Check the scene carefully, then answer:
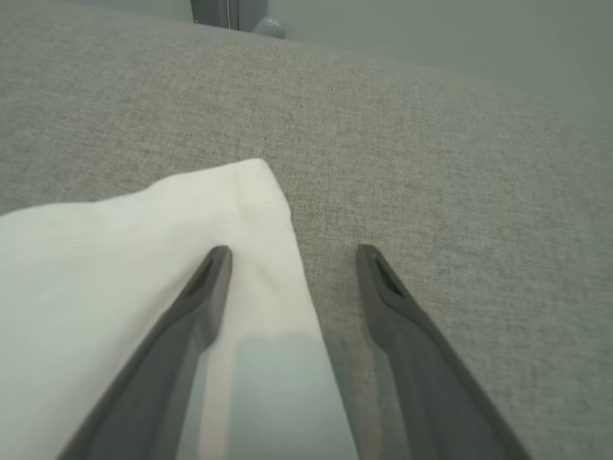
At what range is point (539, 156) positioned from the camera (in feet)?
0.538

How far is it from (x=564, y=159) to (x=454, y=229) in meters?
0.091

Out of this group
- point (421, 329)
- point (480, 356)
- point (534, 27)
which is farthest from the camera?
point (534, 27)

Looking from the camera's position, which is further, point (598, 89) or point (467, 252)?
point (598, 89)

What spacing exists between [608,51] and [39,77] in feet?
1.962

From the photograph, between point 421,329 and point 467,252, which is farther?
point 467,252

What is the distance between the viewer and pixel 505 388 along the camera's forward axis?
108 mm

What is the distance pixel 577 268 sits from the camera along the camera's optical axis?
0.137 metres

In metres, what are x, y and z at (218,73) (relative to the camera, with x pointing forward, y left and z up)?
(0.144, 0.042, 0.074)

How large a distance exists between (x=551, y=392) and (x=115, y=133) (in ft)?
0.602

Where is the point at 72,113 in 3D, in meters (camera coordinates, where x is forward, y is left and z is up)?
(0.115, 0.093, 0.047)

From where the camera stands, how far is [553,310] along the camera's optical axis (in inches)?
4.93

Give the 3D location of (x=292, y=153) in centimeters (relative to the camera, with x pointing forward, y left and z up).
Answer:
(13.1, 0.6, 3.2)

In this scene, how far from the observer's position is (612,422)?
113mm

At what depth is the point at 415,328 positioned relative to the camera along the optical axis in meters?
0.077

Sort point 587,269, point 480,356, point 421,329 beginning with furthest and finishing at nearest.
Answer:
1. point 587,269
2. point 480,356
3. point 421,329

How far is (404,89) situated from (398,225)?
3.28 inches

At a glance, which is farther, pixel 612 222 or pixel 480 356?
pixel 612 222

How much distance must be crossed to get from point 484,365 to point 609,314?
67mm

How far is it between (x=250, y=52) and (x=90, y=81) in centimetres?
7.7

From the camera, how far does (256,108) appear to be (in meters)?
0.139

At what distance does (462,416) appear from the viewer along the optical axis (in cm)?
5.8

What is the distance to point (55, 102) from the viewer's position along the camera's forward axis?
116mm
